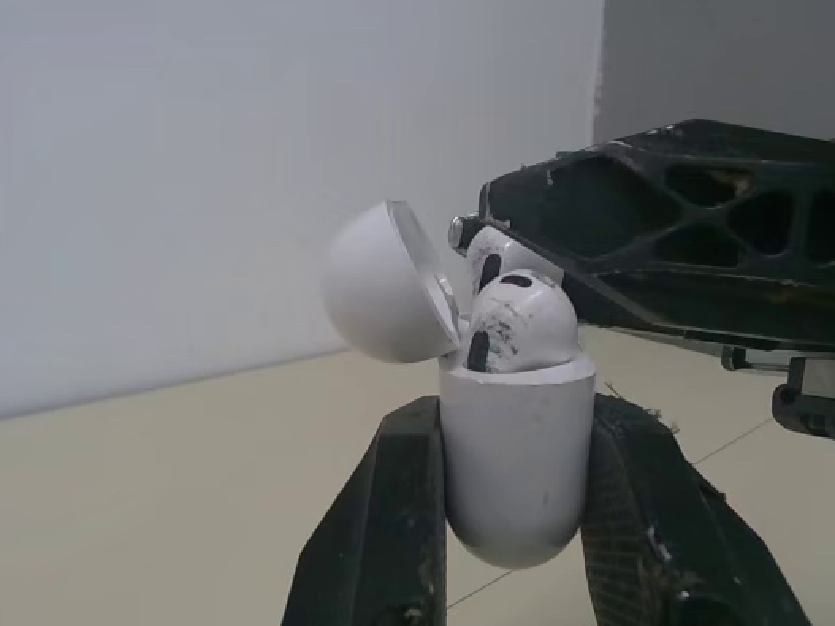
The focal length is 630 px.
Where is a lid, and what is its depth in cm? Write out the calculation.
Position in the image: (384, 284)
Endpoints: (353, 219), (415, 361)
Span in pixels = sqrt((415 - 353)**2 + (361 - 219)**2) = 155 px
Real span ~ 2.0 cm
Distance from the camera = focal length * real span / span in pixels = 630 * 2.0 / 155 = 8.1 cm
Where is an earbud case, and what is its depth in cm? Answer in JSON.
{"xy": [515, 476], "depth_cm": 7.7}
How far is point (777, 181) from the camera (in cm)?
7.1
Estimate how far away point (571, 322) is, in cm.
7.7
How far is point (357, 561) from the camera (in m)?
0.06
